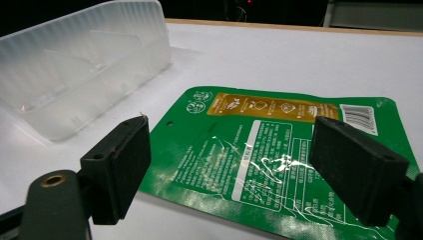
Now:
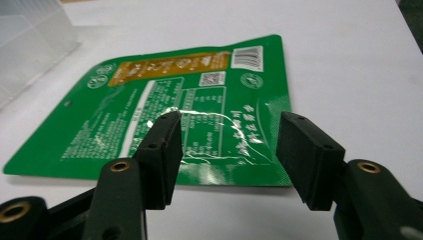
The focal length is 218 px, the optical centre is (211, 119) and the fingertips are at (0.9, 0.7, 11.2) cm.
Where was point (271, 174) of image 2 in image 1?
out of view
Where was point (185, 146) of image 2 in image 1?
[303, 200]
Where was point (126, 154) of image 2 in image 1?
[240, 193]
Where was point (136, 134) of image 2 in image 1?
[248, 175]
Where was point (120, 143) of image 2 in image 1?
[231, 180]
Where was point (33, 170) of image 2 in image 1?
[144, 186]
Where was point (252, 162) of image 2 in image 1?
[385, 237]
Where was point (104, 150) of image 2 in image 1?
[214, 183]
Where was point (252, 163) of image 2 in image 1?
[385, 238]
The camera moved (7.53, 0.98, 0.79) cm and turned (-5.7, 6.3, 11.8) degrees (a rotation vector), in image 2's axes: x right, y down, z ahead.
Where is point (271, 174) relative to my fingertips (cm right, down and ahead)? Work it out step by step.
Match in image 1: out of view, so can't triangulate
Depth by eye: about 13.2 cm
Right of the camera = (x - centre x) * depth / focal length = (271 - 211) * 13.2 / 218 = 3.6 cm
Down from the camera = (y - centre y) * depth / focal length = (174 - 119) * 13.2 / 218 = 3.3 cm
From the fingertips = (right, down, depth) - fingertips = (3.6, 3.3, 13.2) - (0.9, 0.7, 11.2) = (2.7, 2.6, 2.0) cm
Between the fingers? no
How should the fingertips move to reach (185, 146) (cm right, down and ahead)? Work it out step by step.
Match in image 1: (303, 200)
Lens distortion: small
With the camera's turn undone = (303, 200) rotated by (5.7, -6.3, -11.8) degrees = (285, 157)
Parallax in x = 285 - 185 = 100 px
Pixels from centre = 285 - 211 = 74 px
Depth = (focal length * move right - pixels from centre * move ahead) / parallax = (218 * 7.53 - 74 * 0.79) / 100 = (1641.54 - 58.46) / 100 = 1583.08 / 100 = 15.8 cm
Right of the camera = (x - centre x) * depth / focal length = (185 - 211) * 15.8 / 218 = -1.9 cm
Down from the camera = (y - centre y) * depth / focal length = (146 - 119) * 15.8 / 218 = 2.0 cm
From the fingertips = (right, down, depth) - fingertips = (-1.9, 2.0, 15.8) - (0.9, 0.7, 11.2) = (-2.8, 1.3, 4.6) cm
Between the fingers? no
